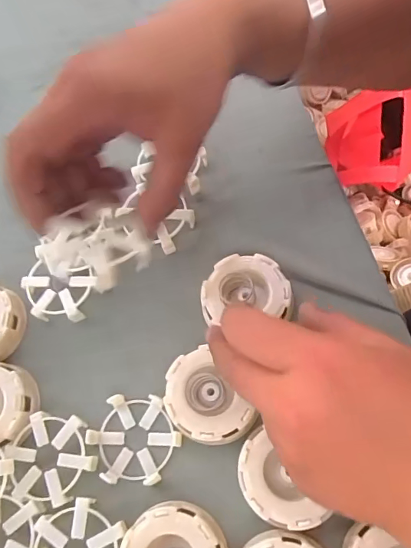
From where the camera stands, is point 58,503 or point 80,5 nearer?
point 58,503

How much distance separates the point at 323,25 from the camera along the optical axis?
255 mm

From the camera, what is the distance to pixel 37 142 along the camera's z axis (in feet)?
0.705

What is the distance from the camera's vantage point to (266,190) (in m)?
0.349

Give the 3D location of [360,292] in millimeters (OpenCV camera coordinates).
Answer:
(109, 13, 305)

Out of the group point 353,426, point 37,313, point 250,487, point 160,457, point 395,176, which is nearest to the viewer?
point 353,426

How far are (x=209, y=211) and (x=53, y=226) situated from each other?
13.7 centimetres

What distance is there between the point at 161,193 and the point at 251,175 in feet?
0.439

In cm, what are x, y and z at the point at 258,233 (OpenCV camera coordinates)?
(4.0, -3.0, 33.5)

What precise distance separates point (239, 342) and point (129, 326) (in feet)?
0.429

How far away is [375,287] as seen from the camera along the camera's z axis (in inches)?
12.01

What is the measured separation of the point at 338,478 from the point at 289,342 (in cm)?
6.1

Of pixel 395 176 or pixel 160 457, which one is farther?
pixel 395 176

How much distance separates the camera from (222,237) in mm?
338

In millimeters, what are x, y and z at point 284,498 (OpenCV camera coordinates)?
(46, 130, 242)

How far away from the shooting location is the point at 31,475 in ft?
0.872

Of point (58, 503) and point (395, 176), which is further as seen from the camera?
point (395, 176)

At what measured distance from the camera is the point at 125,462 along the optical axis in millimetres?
276

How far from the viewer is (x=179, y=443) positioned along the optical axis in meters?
0.273

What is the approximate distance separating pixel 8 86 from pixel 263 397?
0.390m

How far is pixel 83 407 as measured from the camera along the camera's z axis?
296 millimetres

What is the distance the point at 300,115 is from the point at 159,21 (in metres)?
0.177

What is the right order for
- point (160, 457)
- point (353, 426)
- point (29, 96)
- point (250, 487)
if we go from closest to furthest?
point (353, 426), point (250, 487), point (160, 457), point (29, 96)
